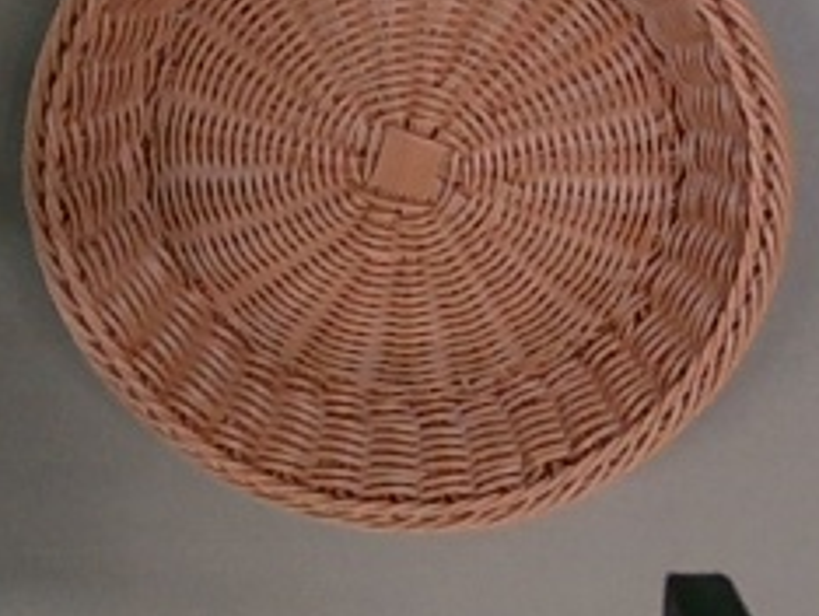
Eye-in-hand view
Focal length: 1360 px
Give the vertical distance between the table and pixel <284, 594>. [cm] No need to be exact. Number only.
0
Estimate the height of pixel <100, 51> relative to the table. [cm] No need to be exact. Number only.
4
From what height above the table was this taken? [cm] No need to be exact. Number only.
54
